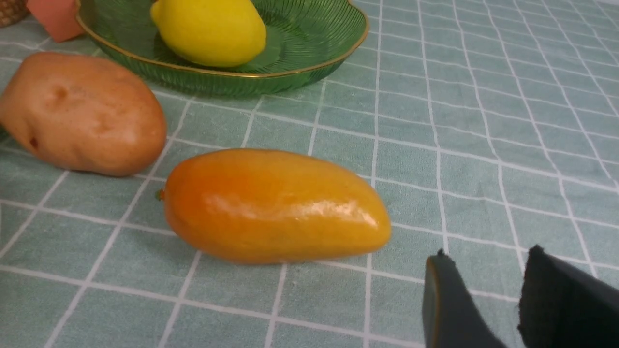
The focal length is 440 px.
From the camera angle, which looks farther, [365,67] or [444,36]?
[444,36]

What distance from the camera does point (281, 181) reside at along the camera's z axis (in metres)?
0.213

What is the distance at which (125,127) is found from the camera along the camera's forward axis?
24.4 centimetres

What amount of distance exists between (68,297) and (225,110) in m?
0.171

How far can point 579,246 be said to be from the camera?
0.947 feet

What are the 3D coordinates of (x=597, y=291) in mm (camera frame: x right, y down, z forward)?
(59, 23, 93)

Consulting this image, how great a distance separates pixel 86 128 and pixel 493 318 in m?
0.243

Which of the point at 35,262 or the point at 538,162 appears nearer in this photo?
the point at 35,262

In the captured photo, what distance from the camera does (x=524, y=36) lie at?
52.4cm

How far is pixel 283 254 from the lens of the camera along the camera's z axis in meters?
0.218

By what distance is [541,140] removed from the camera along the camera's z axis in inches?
14.55

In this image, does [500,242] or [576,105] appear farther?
[576,105]

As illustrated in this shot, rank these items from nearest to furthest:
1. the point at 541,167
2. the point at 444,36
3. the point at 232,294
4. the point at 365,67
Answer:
1. the point at 232,294
2. the point at 541,167
3. the point at 365,67
4. the point at 444,36

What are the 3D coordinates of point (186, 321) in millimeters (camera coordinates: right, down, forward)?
(-64, 68, 214)

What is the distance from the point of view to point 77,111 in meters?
0.236

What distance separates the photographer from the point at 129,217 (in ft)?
0.830

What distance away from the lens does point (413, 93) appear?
15.48 inches

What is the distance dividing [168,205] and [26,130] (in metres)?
0.097

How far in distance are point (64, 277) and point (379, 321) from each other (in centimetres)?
16.1

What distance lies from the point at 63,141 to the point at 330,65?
0.631 ft

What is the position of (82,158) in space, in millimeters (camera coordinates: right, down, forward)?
(-131, -13, 246)

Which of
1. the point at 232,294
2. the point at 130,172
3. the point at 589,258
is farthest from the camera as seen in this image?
the point at 589,258

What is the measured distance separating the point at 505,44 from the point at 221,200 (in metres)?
0.422
